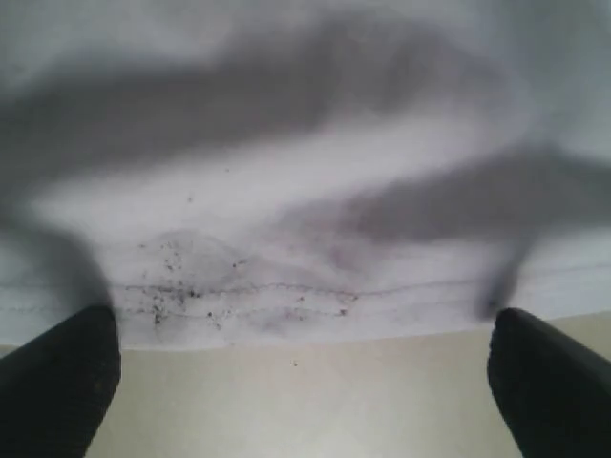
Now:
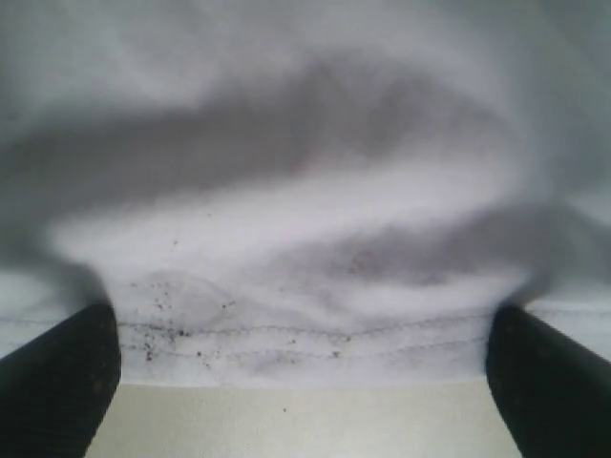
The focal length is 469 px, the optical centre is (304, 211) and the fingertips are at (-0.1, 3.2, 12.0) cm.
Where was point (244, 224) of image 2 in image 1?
[256, 181]
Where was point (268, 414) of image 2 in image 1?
[279, 366]
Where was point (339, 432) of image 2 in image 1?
[349, 379]
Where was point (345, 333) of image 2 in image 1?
[352, 292]
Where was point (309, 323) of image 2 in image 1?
[317, 281]
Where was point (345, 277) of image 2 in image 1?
[352, 234]
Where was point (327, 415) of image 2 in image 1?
[337, 364]
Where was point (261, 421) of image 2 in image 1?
[272, 374]
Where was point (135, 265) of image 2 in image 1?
[143, 226]
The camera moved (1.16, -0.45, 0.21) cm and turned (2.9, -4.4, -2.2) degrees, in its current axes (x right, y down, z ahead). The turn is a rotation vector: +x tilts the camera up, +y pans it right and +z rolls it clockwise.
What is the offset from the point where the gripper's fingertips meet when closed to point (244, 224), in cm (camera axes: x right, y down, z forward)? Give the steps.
Match in image 1: (256, 181)
Lens distortion: small
With the camera's turn undone = (256, 181) rotated by (-2.9, 4.4, 2.2) degrees = (293, 204)
Shift in x = 293 - 244 = 49 px
Pixels from centre = 293 - 304 = -11 px
Depth = (focal length * move right - pixels from centre * move ahead) / shift = (469 * 1.16 - (-11) * 0.21) / 49 = (544.04 - (-2.31)) / 49 = 546.35 / 49 = 11.2 cm
Right of the camera = (x - centre x) * depth / focal length = (244 - 304) * 11.2 / 469 = -1.4 cm
Down from the camera = (y - centre y) * depth / focal length = (224 - 211) * 11.2 / 469 = 0.3 cm
Offset = (right, down, depth) - fingertips = (-1.4, 0.3, 11.2) - (-0.1, 3.2, 12.0) = (-1.3, -2.9, -0.8) cm
Is that point where the fingertips would close? no
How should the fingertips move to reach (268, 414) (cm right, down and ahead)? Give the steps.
Match in image 1: (279, 366)
Lens distortion: small
With the camera's turn undone = (279, 366) rotated by (-2.9, 4.4, 2.2) degrees = (308, 392)
Shift in x = 308 - 268 = 40 px
Pixels from centre = 308 - 304 = 4 px
Depth = (focal length * move right - pixels from centre * move ahead) / shift = (469 * 1.16 - 4 * 0.21) / 40 = (544.04 - 0.84) / 40 = 543.2 / 40 = 13.6 cm
Right of the camera = (x - centre x) * depth / focal length = (268 - 304) * 13.6 / 469 = -1.0 cm
Down from the camera = (y - centre y) * depth / focal length = (414 - 211) * 13.6 / 469 = 5.9 cm
Offset = (right, down, depth) - fingertips = (-1.0, 5.9, 13.6) - (-0.1, 3.2, 12.0) = (-0.9, 2.7, 1.6) cm
Is that point where the fingertips would close? no
